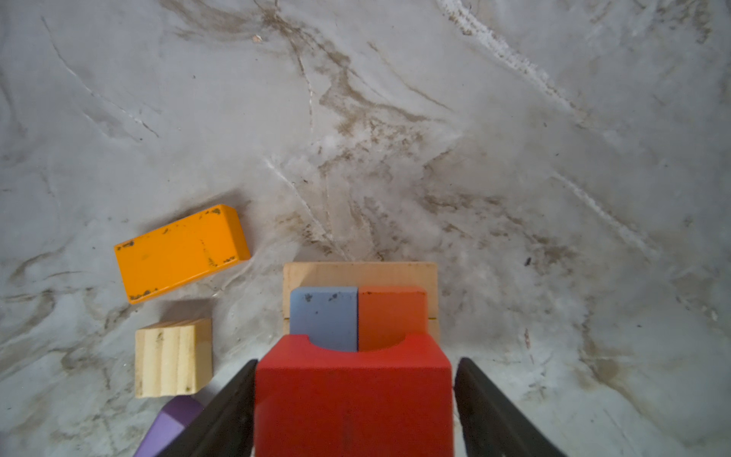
**Question:** Which side of the tan wood block located at [173, 346] would I tap, right or left as seen in the image, to move it farther from the red block located at [339, 403]?
**Answer:** right

**Question:** Explaining to a person looking back at the camera: is the red block located at [339, 403] on their left or right relative to the tan wood block located at [173, 346]?
**Answer:** left

**Question:** Rebuilding this photo as paper cutout layers, should the tan wood block located at [173, 346] be placed behind the red block located at [339, 403]?
**Answer:** yes

**Question:** In the camera image, if the gripper moves a little to the right, is it moving toward or away from the orange block located at [199, 245]?
**Answer:** away from

**Question:** Sorting the tan wood block located at [173, 346] and the orange block located at [199, 245] by pixel row counted from the top, smallest first, which ends up first in the list: the tan wood block located at [173, 346] or the orange block located at [199, 245]?
**Answer:** the orange block

**Question:** Printing this photo line by line beginning at the top, would the orange block located at [199, 245] start printing earlier than the tan wood block located at [173, 346]?
**Answer:** yes

